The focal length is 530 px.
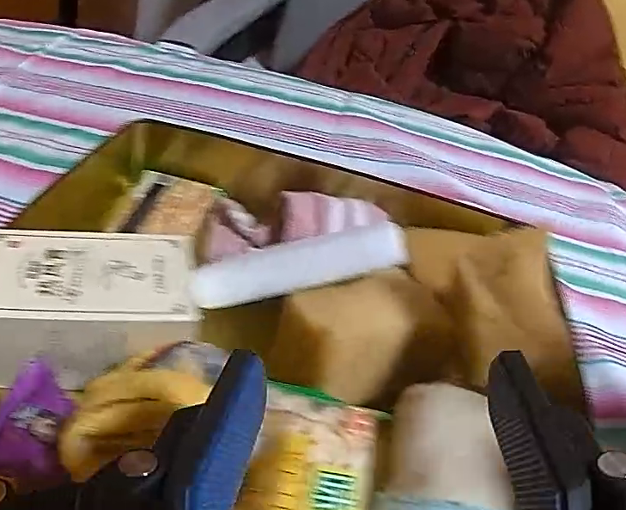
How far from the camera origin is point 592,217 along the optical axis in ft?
1.400

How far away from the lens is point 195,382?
17.3 centimetres

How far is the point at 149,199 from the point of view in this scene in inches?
12.00

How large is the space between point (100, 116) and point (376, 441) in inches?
13.56

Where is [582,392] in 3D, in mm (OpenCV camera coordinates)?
(118, 63, 207)

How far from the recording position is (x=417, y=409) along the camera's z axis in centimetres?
20.7

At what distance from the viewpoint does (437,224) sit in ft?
1.039

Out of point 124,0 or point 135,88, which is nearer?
point 135,88

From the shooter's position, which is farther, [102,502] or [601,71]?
[601,71]

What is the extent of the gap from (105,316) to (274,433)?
0.077 metres

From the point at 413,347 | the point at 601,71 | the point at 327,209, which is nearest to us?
the point at 413,347

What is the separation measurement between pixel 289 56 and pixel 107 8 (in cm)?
55.1

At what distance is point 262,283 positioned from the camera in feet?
0.758

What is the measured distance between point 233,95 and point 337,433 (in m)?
0.358

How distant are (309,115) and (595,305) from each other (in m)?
0.292

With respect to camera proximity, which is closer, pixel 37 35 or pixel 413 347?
pixel 413 347

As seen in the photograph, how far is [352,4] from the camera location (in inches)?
36.30

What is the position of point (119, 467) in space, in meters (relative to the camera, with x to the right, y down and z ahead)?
(-0.033, 0.035, 0.079)

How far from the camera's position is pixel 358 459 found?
0.616ft

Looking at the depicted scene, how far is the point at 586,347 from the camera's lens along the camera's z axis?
0.296 meters

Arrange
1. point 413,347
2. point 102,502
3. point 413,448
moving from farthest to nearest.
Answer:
point 413,347
point 413,448
point 102,502

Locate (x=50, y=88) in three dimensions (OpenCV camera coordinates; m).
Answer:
(-0.246, -0.147, 0.426)

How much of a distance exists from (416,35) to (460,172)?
531 millimetres
